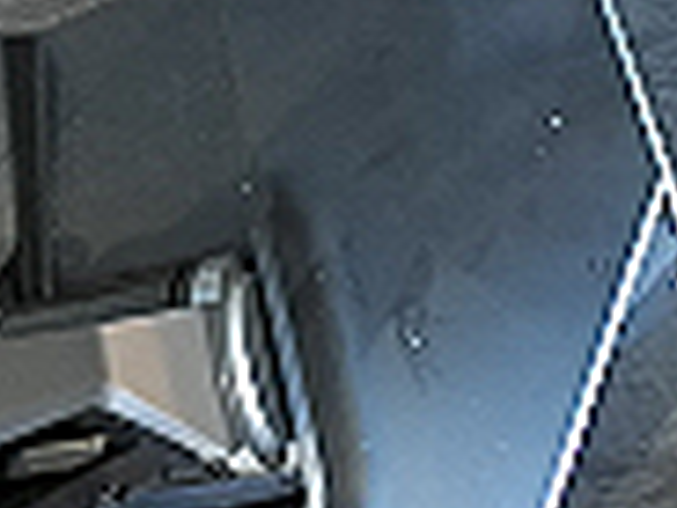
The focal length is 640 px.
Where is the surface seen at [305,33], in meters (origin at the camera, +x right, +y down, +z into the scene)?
(-0.023, -0.153, 0.443)

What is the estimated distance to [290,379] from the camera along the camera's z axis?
1.232 ft

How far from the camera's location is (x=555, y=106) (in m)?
0.407

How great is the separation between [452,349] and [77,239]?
11.42 inches

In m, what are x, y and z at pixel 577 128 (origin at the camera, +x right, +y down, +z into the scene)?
(0.140, -0.075, 0.403)

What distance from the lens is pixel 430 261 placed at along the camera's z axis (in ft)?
1.330

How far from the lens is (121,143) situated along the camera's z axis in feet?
1.617

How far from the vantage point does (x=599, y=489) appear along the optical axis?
0.681m

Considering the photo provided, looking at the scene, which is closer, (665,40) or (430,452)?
(430,452)

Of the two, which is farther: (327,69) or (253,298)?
(327,69)

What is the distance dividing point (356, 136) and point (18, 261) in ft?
0.877

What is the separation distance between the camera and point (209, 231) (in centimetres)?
45.9

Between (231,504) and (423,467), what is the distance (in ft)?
0.450

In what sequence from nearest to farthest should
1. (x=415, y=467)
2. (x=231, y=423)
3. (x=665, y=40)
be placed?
1. (x=231, y=423)
2. (x=415, y=467)
3. (x=665, y=40)

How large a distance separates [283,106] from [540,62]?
0.537 ft

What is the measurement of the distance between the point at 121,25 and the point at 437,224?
12.64 inches

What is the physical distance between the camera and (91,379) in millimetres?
231

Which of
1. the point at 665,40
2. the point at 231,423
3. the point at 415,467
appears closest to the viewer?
the point at 231,423

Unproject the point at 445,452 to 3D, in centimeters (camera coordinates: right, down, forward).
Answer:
(6.0, 11.5, 38.7)

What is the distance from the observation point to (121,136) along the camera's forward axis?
49.4 cm

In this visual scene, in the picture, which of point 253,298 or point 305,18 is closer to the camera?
point 253,298

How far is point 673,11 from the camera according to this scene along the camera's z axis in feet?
2.233

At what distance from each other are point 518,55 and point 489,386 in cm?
20.3
